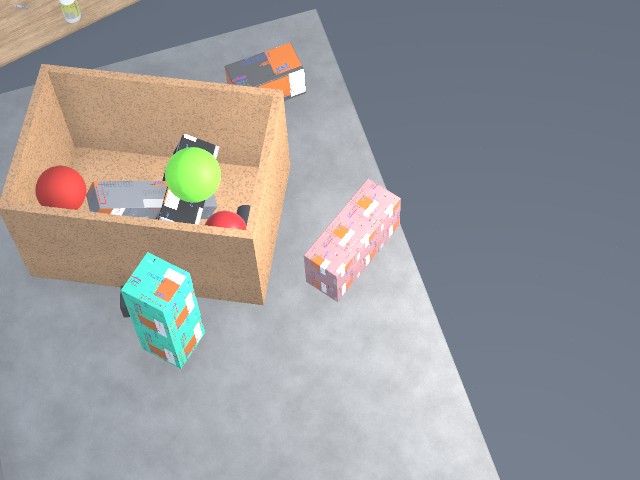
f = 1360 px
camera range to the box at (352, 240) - 2.1 metres
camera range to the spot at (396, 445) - 2.0 metres
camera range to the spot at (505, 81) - 3.4 metres
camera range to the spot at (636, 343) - 3.0 metres
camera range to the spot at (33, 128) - 2.1 metres
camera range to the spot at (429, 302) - 2.1 metres
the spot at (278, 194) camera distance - 2.2 metres
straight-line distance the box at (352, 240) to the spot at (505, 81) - 1.4 metres
